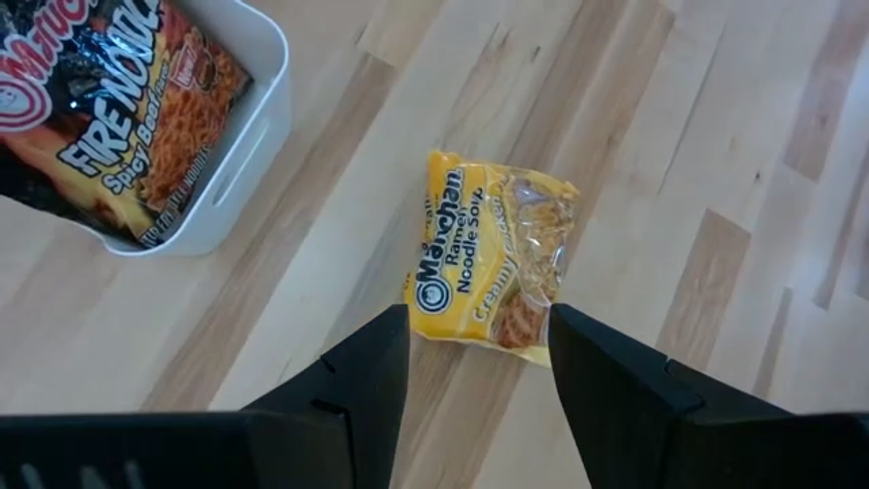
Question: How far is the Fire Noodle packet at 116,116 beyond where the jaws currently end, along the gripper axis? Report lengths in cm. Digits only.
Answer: 11.3

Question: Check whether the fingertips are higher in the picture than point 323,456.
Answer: yes

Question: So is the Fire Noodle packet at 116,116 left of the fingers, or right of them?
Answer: left

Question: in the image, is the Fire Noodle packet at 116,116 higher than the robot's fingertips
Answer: yes

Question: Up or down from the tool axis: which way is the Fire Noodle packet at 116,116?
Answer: up

